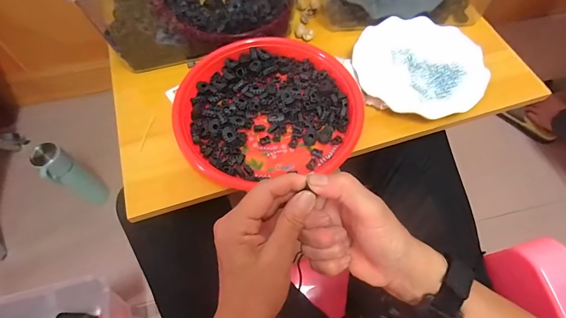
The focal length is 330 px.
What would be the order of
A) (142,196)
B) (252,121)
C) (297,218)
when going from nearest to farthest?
(297,218), (142,196), (252,121)

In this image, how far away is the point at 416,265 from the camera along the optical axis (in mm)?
265

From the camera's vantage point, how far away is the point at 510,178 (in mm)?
1024

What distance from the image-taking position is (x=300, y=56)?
491 mm

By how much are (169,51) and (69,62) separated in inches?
31.88

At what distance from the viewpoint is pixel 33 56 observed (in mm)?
999

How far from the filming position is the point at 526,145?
3.347ft

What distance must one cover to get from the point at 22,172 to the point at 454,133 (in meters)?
1.373

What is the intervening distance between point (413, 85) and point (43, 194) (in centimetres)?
114.0

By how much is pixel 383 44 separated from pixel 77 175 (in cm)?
77.1

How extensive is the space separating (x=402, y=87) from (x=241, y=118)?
0.236 metres

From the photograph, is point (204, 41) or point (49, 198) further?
point (49, 198)

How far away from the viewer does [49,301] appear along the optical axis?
1.958 ft

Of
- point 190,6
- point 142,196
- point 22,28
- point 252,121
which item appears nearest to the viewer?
point 142,196

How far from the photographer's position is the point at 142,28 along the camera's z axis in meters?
0.458

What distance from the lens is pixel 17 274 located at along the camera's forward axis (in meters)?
0.917

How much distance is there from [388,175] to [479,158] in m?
0.735

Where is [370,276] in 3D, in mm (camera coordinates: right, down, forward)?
(75, 101, 284)

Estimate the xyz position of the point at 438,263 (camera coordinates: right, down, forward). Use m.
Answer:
(0.128, 0.086, 0.273)

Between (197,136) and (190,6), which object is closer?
(197,136)

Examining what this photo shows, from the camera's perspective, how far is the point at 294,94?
0.454 m

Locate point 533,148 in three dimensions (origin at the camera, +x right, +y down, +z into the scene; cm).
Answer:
(75.7, -3.1, 100.4)

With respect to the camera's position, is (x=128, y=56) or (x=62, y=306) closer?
(x=128, y=56)
